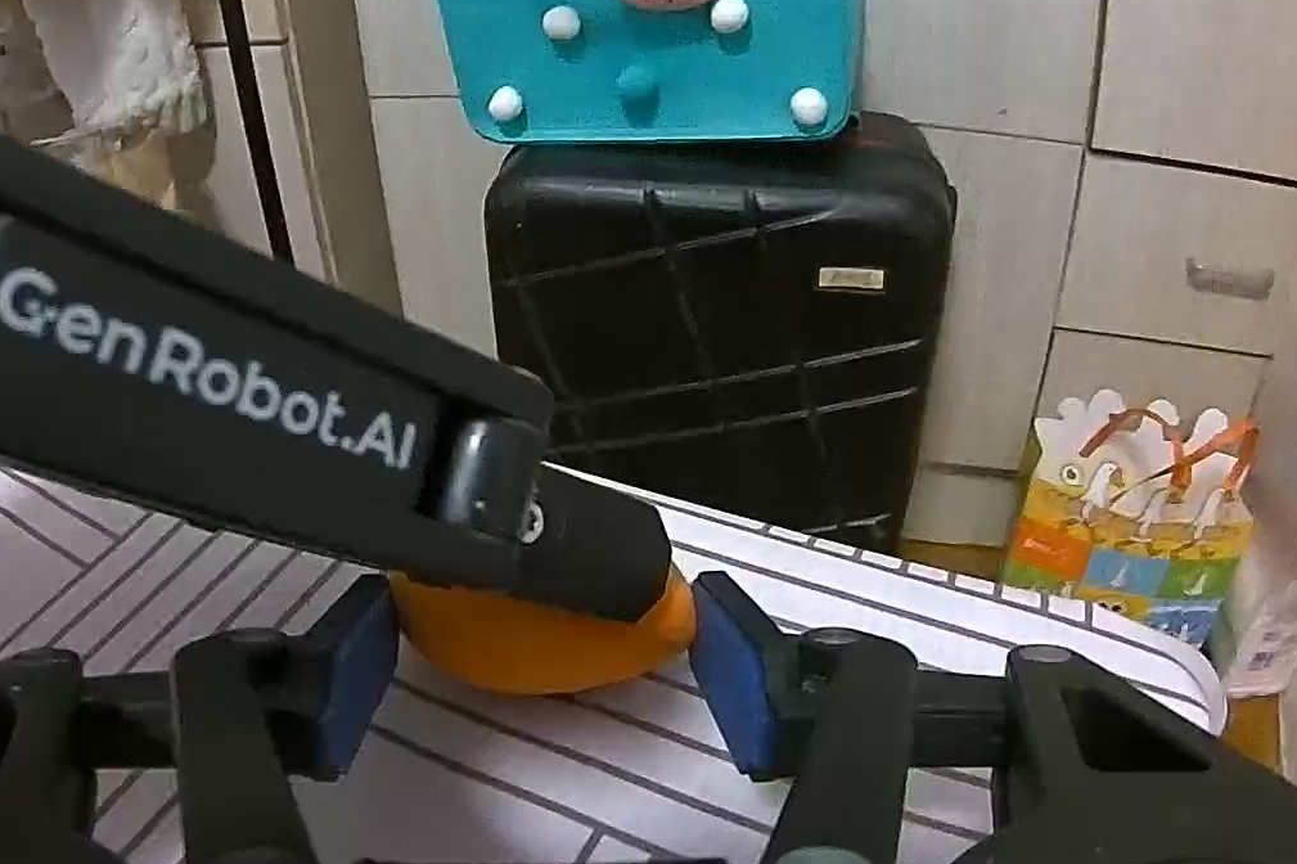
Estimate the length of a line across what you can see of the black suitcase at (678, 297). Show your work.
True size ≈ 34.5 cm
Endpoints: (489, 265), (935, 341)
Size in the image = sqrt((935 - 489)^2 + (341 - 265)^2) = 452 px
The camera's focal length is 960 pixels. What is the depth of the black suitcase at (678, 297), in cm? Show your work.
Distance from the camera = focal length * true size / size in the image = 960 * 34.5 / 452 = 73.3 cm
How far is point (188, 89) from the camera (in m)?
1.12
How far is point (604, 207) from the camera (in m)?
0.68
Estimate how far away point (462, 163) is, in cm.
95.6
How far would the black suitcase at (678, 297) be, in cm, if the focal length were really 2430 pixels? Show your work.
Distance from the camera = focal length * true size / size in the image = 2430 * 34.5 / 452 = 185.5 cm
